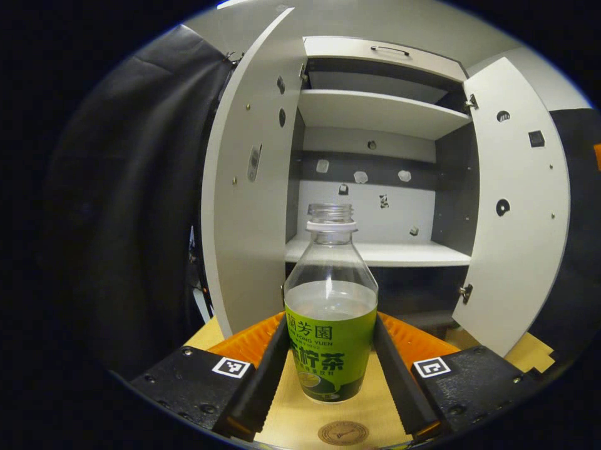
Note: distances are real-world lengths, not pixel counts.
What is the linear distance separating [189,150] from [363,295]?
794 mm

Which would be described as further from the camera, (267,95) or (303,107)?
(303,107)

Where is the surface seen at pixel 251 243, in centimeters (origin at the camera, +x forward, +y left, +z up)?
(24.8, 6.2, -2.6)

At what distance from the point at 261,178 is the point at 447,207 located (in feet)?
1.816

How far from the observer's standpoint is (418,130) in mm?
508

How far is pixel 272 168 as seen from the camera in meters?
0.295

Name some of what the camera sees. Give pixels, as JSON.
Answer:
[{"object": "handle", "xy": [389, 50]}, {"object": "round brown coaster", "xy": [342, 432]}]

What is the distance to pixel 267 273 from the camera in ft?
1.007

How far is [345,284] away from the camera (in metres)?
0.106

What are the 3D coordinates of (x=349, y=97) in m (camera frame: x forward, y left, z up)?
(0.390, -0.105, 0.360)

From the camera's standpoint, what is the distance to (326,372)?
3.91 inches

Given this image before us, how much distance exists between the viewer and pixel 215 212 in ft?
0.540

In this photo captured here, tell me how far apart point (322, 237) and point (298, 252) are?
0.334m

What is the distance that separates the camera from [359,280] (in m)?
0.109

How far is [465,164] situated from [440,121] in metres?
0.162

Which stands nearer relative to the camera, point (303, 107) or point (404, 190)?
point (303, 107)

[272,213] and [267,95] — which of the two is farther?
[272,213]

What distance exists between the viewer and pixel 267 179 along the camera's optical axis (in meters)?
0.286
